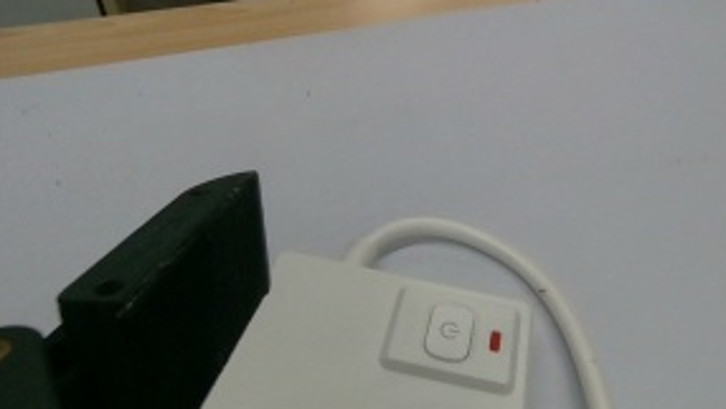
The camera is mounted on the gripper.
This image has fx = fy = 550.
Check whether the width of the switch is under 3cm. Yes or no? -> Yes
